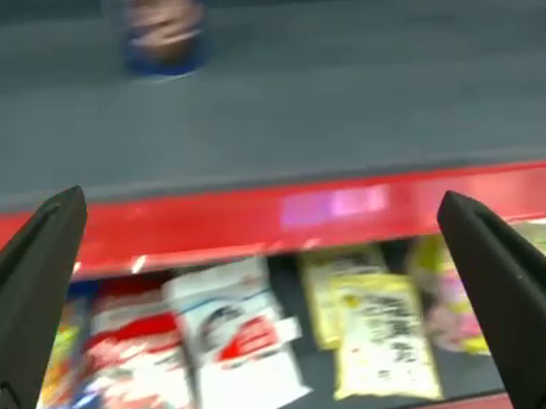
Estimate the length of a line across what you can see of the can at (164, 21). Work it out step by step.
Real size ~ 6.2 cm
Edges: (122, 21), (203, 21)
Apparent size = 203 - 122 = 81 px
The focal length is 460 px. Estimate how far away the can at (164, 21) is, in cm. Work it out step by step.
Distance = focal length * real size / apparent size = 460 * 6.2 / 81 = 35.2 cm
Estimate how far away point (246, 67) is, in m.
0.388
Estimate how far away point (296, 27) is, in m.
0.450
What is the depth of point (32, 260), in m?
0.097
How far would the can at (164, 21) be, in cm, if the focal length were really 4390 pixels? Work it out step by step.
Distance = focal length * real size / apparent size = 4390 * 6.2 / 81 = 336.0 cm
